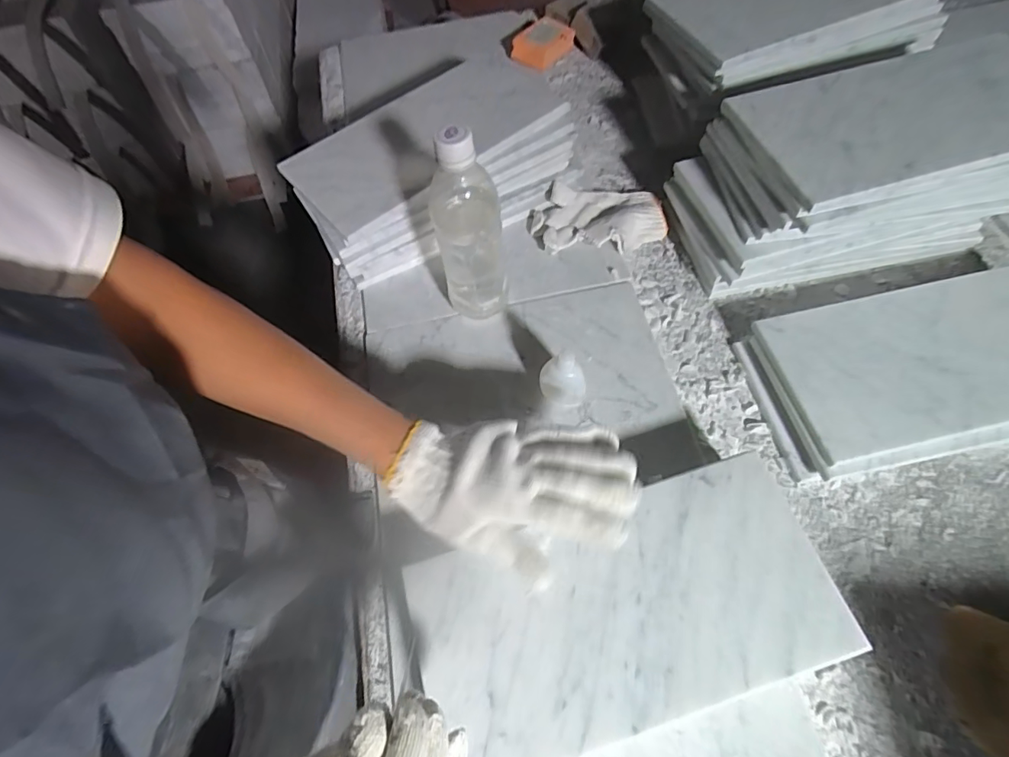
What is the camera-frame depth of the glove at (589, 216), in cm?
58.3
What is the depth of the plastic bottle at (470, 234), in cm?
45.7
